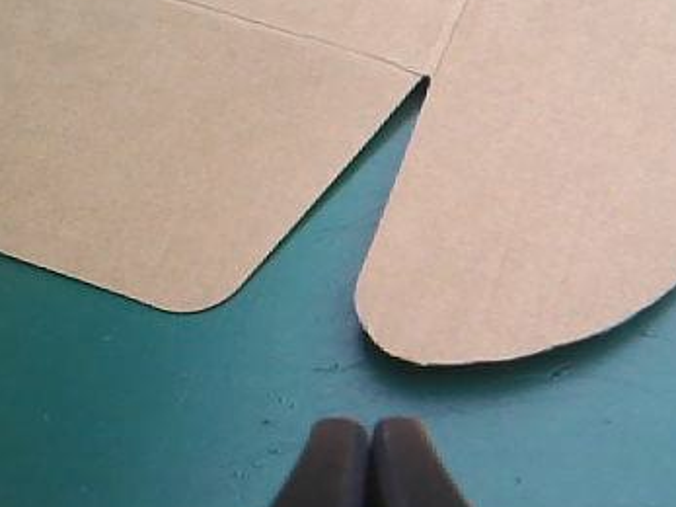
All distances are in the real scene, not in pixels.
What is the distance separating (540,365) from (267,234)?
81mm

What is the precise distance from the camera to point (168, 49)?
29.6 cm

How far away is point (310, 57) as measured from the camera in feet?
0.960

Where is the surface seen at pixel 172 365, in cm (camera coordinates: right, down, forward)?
(-4.3, 2.9, 25.2)

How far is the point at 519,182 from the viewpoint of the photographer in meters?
0.269

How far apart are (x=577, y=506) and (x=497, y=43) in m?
0.141

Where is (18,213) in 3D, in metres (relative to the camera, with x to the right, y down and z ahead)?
(-0.089, -0.011, 0.272)

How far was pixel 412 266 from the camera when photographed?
25.9 cm

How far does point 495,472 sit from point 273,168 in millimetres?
104

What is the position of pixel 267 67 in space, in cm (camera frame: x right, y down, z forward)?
(-2.1, -5.7, 29.2)

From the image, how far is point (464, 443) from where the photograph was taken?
0.787ft

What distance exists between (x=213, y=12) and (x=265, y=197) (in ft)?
0.228

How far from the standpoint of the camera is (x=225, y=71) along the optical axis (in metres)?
0.292

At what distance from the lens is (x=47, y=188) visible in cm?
27.6

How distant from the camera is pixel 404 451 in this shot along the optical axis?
108 millimetres

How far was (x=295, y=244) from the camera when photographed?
0.873 ft

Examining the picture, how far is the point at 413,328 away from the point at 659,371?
6.3 cm

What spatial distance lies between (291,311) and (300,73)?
0.253 feet
